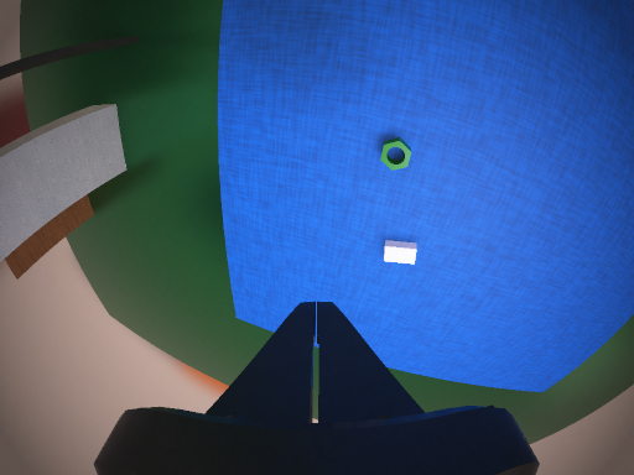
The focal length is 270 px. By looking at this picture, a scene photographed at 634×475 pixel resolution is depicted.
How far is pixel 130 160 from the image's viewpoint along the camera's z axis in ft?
5.475

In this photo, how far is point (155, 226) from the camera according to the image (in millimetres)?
2013

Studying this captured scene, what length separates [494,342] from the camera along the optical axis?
423mm

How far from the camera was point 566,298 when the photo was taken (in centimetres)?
31.9

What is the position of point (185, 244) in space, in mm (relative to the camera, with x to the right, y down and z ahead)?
(-1063, 55, 2000)

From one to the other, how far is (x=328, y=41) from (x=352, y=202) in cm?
20.6

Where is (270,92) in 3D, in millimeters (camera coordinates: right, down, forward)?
(-57, -180, 297)

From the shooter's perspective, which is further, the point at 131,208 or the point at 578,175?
the point at 131,208

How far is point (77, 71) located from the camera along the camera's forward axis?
1.306m

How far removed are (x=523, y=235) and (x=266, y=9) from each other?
438 mm

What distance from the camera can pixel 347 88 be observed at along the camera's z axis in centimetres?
27.1

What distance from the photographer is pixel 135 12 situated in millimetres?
978

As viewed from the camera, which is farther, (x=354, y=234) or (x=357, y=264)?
(x=357, y=264)

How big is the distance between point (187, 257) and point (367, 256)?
2065 millimetres

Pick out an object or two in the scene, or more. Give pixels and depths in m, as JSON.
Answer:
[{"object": "block", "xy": [400, 251], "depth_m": 0.356}, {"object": "nut", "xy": [391, 161], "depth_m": 0.296}]

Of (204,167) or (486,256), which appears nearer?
(486,256)

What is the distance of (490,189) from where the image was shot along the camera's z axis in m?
0.282

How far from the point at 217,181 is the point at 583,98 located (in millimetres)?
1657
